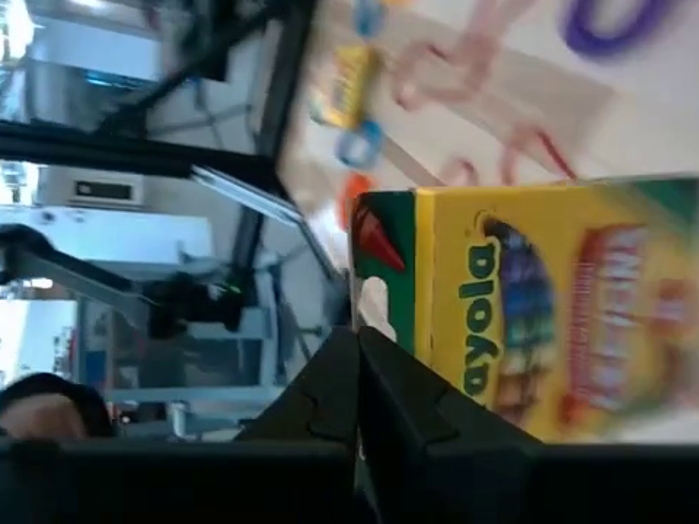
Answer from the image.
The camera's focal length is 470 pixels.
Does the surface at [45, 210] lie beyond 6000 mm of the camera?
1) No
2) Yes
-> 1
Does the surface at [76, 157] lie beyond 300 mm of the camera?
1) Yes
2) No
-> 1
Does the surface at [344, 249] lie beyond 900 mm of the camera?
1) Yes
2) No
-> 2
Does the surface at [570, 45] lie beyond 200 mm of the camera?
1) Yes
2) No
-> 1
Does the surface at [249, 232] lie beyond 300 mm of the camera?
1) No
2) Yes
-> 2
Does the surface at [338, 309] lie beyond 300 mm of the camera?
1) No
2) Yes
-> 2
